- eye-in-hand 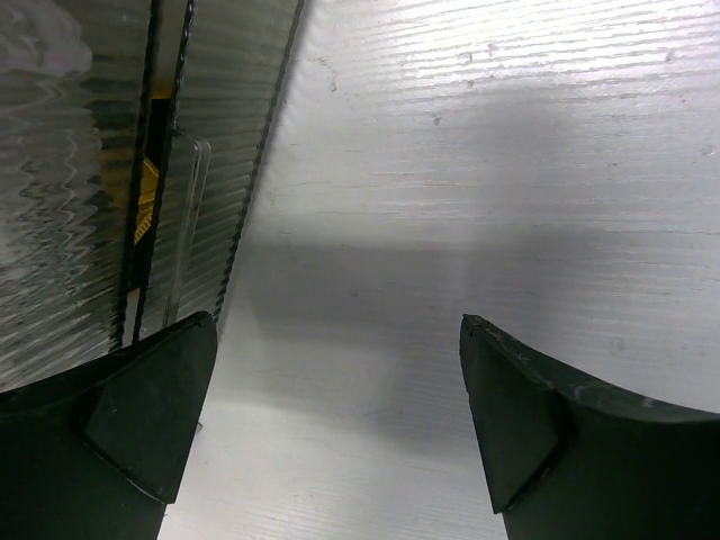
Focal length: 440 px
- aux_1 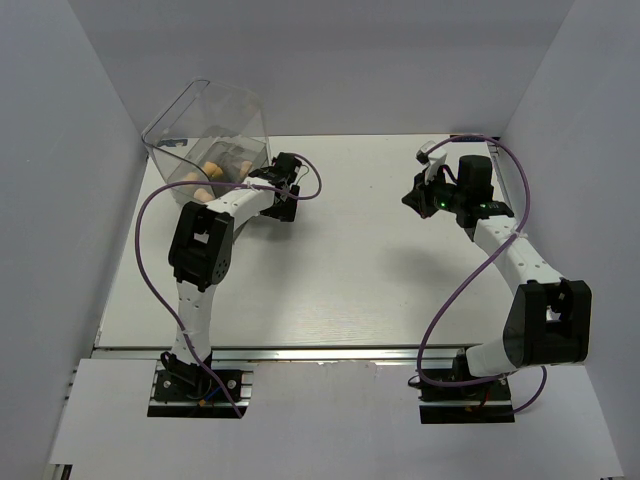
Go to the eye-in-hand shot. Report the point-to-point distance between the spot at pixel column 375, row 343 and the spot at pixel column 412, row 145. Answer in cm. 7.5 cm
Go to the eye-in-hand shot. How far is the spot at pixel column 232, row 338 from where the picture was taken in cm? 19.3 cm
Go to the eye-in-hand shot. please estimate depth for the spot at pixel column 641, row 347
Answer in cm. 14.0 cm
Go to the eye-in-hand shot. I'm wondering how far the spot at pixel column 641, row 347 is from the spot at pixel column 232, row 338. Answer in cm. 15.4 cm
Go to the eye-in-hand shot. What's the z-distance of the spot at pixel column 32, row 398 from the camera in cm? 7.7 cm
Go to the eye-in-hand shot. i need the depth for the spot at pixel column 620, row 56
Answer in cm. 11.6 cm
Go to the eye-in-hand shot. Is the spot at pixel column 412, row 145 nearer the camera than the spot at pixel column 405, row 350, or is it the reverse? The spot at pixel column 412, row 145
